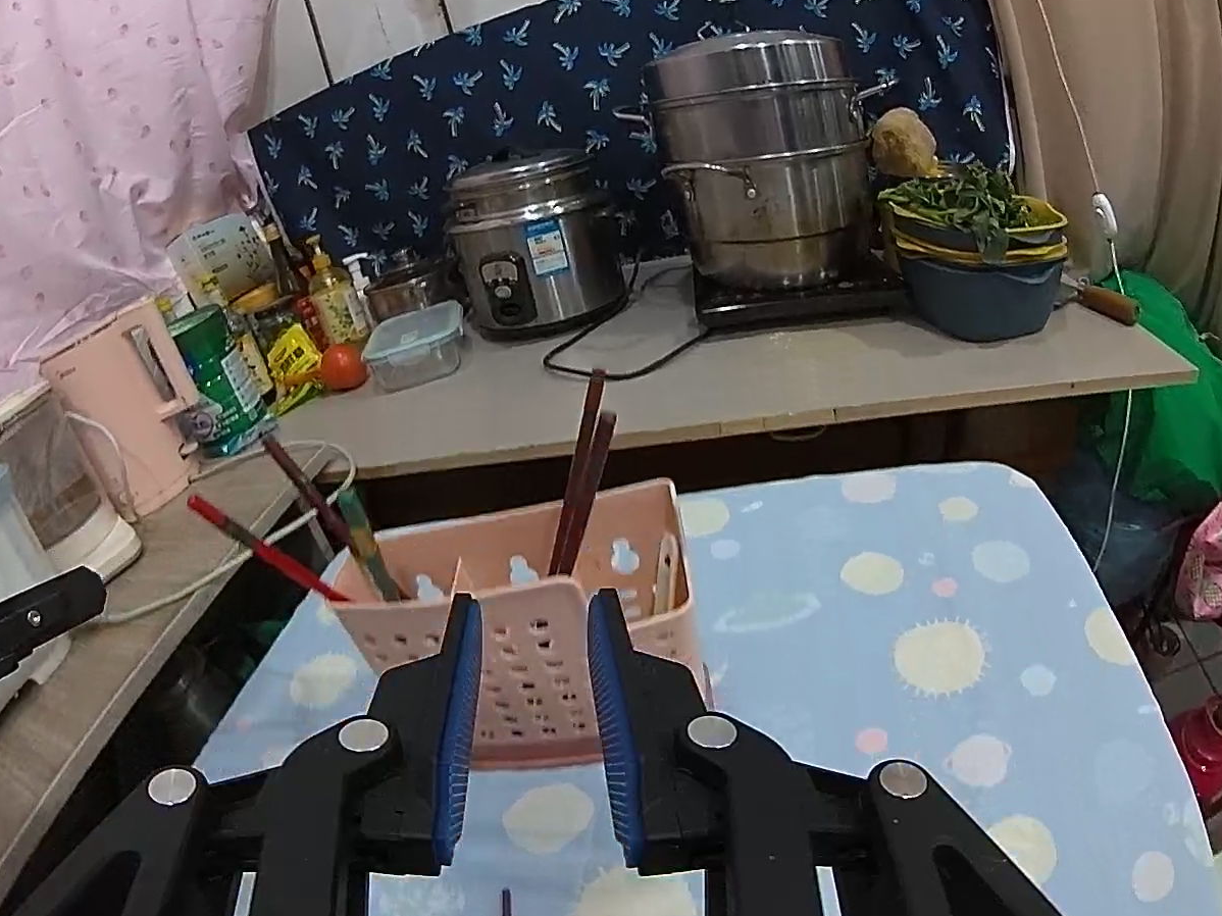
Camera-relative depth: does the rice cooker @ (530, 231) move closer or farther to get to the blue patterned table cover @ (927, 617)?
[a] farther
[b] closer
[b]
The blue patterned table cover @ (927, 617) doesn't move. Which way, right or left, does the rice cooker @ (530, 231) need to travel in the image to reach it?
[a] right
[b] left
[a]
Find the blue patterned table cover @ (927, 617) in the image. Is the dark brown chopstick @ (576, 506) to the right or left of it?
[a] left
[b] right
[a]
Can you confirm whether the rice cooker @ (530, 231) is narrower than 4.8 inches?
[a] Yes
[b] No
[b]
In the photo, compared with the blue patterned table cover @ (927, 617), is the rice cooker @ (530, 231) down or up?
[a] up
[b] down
[a]
